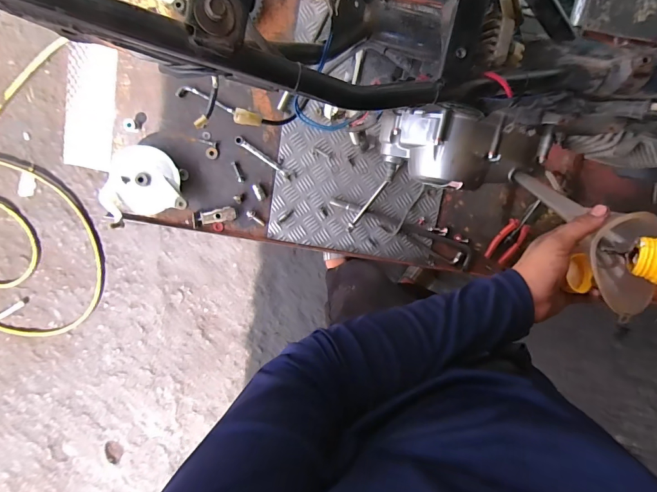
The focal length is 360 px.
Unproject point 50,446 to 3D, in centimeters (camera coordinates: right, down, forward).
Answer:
(-106.9, 77.4, 147.4)

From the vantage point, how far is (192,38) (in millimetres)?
242

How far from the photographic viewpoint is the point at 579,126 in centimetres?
42.7

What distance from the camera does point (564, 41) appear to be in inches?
14.48

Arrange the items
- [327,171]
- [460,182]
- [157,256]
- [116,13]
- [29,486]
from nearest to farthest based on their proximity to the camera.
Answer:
[116,13] → [460,182] → [327,171] → [157,256] → [29,486]

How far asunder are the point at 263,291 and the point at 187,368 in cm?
41.5

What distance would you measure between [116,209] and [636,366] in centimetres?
182.9

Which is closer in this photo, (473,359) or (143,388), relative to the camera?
(473,359)

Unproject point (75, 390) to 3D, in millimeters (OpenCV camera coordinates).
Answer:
(-973, 557, 1463)

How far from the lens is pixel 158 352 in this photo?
1.393 m

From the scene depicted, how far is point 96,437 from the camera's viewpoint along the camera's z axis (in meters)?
1.482

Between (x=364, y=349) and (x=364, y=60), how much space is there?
0.367m

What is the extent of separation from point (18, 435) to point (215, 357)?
774mm

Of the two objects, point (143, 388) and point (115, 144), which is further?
point (143, 388)

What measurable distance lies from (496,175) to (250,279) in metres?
1.014

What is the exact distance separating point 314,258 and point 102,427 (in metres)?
1.059

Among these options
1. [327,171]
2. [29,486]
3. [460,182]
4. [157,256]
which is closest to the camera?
[460,182]

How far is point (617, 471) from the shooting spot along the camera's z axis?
0.251 metres

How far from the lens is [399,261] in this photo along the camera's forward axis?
0.894 metres

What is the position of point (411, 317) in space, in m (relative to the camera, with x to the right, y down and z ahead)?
(0.084, 0.072, 0.365)

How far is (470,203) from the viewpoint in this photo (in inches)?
34.10

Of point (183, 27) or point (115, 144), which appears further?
point (115, 144)

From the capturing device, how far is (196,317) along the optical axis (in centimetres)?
138.5
